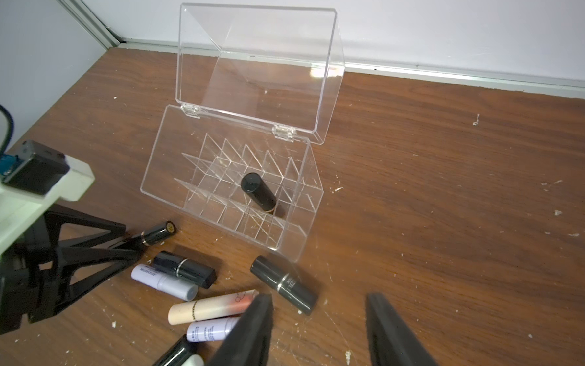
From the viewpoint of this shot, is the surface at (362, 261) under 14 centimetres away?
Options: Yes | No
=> No
